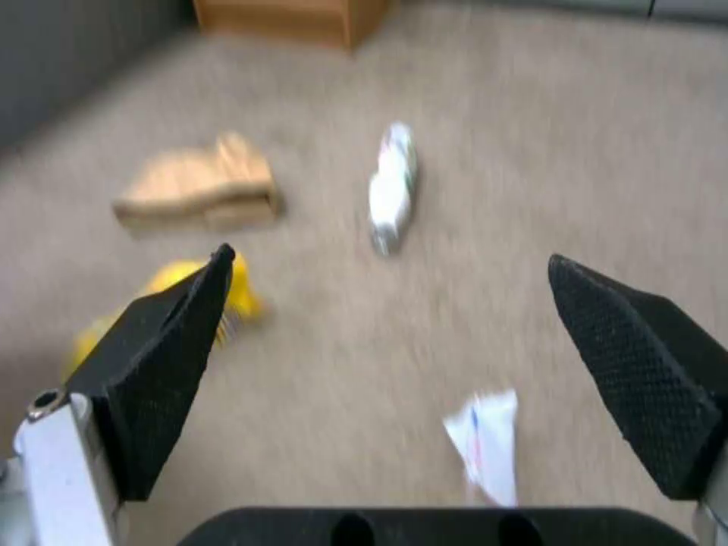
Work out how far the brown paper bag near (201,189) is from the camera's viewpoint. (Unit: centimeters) 47.3 centimeters
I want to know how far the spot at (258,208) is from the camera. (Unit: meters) 0.484 meters
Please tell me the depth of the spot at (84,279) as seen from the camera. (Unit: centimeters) 44.3 centimeters
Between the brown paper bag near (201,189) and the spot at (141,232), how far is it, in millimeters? 95 millimeters
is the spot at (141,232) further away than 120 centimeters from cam no
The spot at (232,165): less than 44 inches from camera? yes
